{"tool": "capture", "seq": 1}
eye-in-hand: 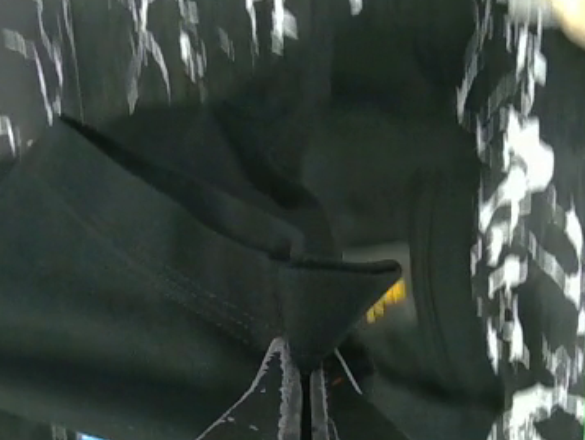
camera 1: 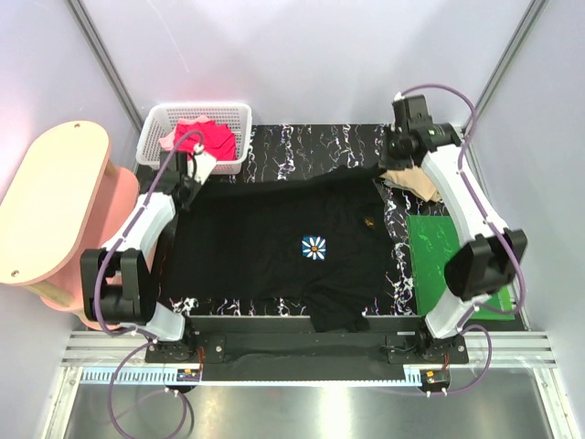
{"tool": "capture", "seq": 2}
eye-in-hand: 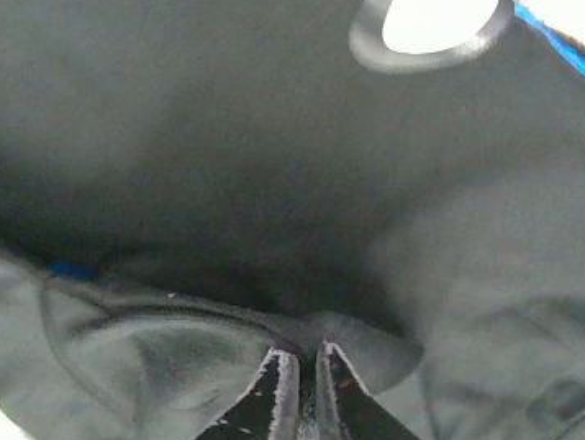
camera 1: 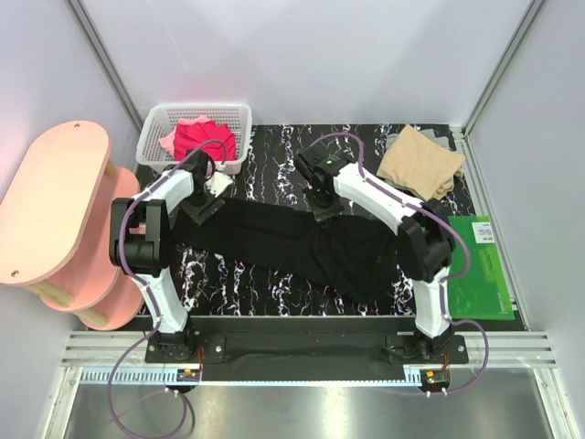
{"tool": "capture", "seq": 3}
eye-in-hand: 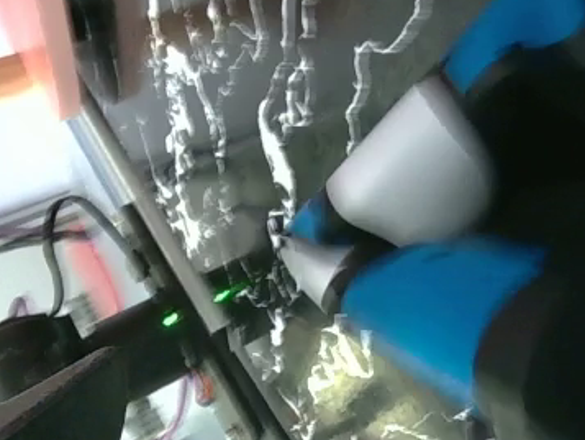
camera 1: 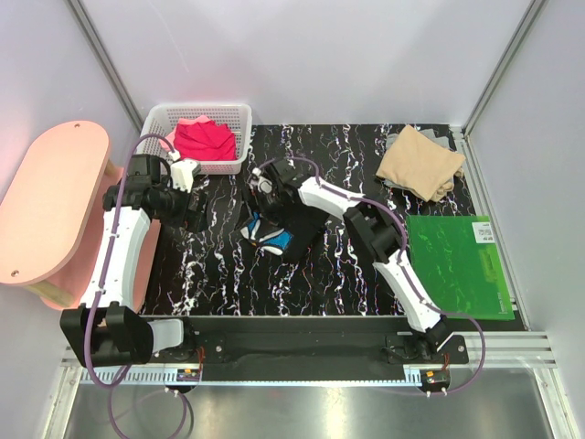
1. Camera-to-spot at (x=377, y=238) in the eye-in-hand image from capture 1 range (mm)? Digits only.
359
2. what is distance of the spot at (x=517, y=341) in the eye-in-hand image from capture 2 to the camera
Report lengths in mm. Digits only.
248
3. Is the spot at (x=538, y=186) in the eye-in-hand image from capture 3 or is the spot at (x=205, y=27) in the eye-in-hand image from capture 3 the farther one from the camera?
spot at (x=205, y=27) in the eye-in-hand image from capture 3
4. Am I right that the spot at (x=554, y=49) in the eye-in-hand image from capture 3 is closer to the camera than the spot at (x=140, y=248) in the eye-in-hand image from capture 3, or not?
Yes
